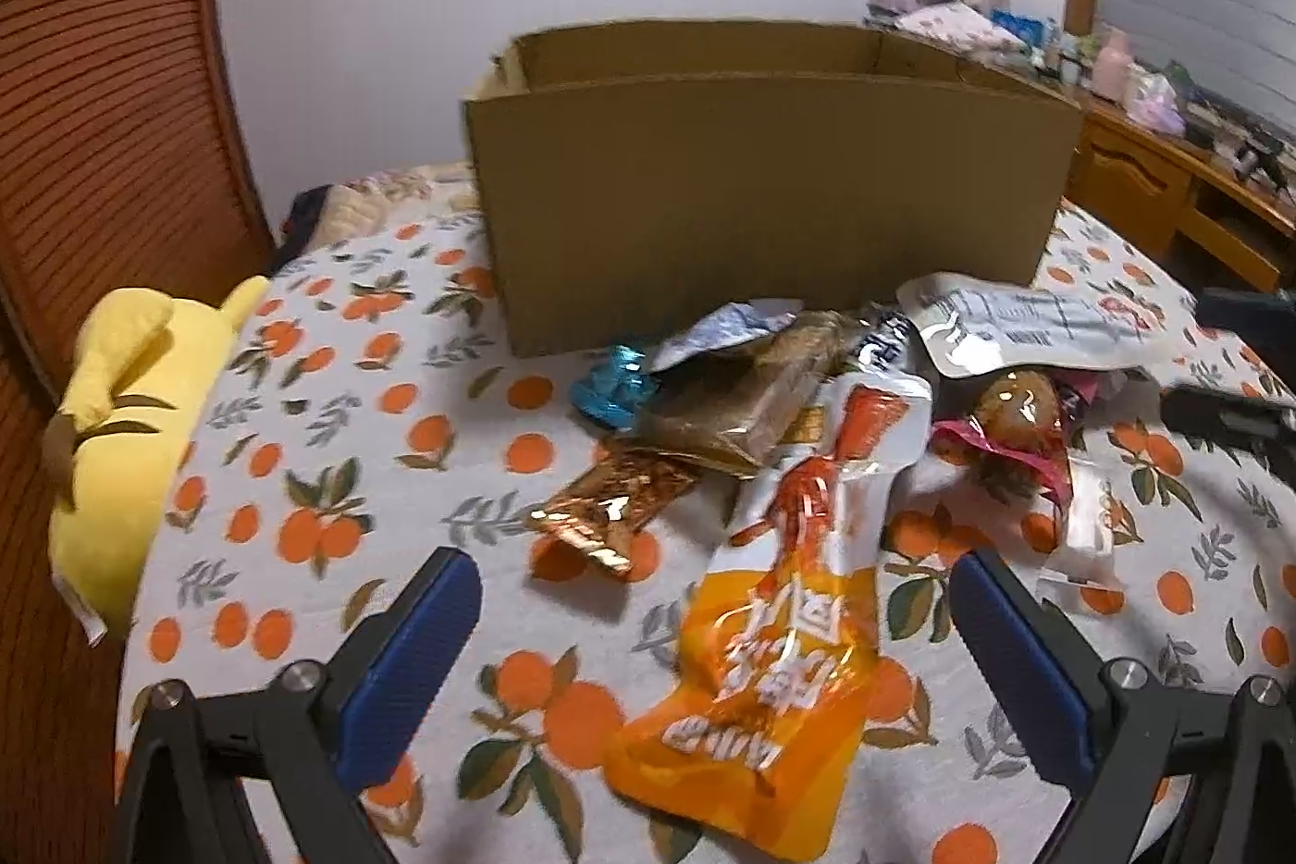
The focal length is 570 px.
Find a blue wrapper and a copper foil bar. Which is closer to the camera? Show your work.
Blue wrapper: at (613, 387), depth ~ 21.9 cm
Copper foil bar: at (613, 507), depth ~ 17.5 cm
Comparison: 17.5 < 21.9
Closer: copper foil bar
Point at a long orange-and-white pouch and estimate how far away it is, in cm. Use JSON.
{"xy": [780, 636], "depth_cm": 13.5}
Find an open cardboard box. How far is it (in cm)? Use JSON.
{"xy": [771, 211], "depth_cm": 23.5}
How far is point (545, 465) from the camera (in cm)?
20.8
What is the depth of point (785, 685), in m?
0.124
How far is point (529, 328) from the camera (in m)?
0.244
